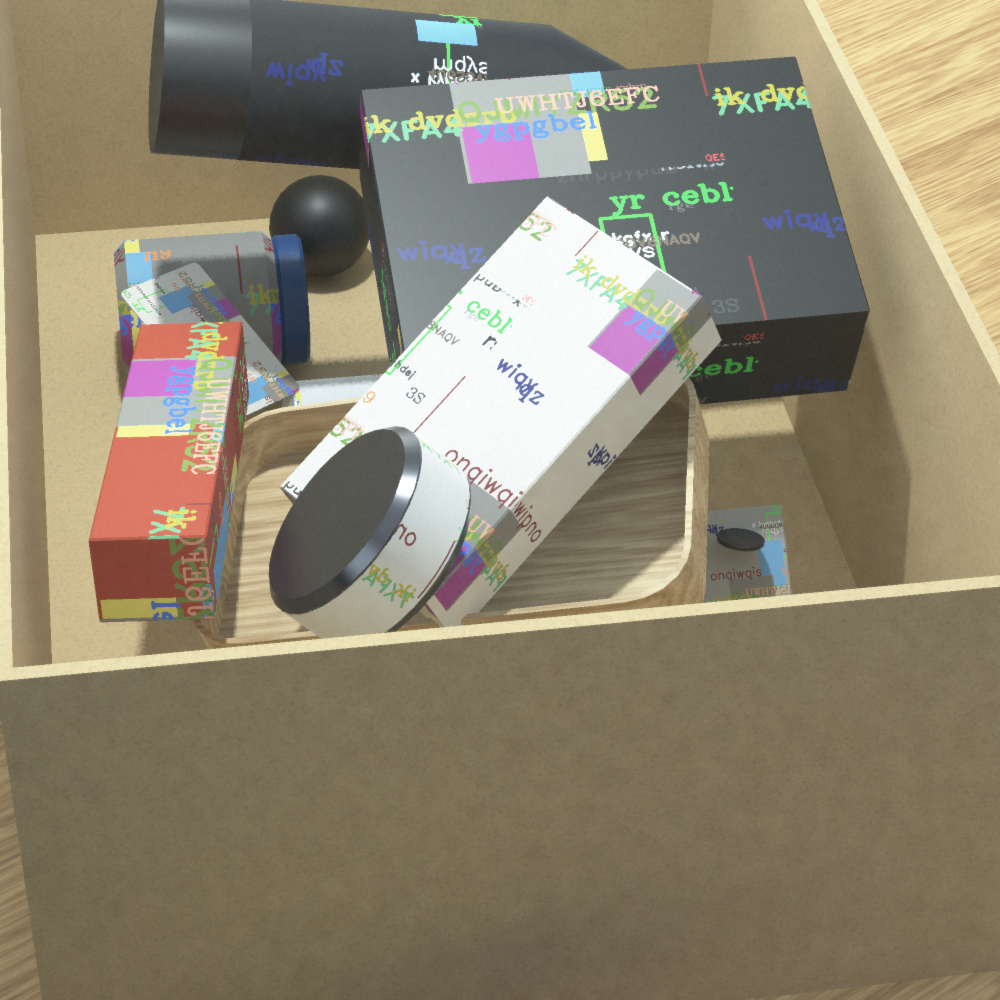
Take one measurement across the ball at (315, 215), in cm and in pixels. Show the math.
Real size ≈ 5.5 cm
Edges: (288, 187), (357, 259)
Apparent size = √((357 - 288)² + (259 - 187)²) = 100 px
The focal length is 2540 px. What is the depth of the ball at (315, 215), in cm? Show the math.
Distance from the camera = focal length · real size / apparent size = 2540 · 5.5 / 100 = 139.7 cm
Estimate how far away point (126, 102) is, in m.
1.409
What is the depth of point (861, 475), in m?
1.214
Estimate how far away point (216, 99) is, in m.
1.162
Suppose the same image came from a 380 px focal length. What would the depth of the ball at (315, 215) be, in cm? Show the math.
Distance from the camera = focal length · real size / apparent size = 380 · 5.5 / 100 = 20.9 cm
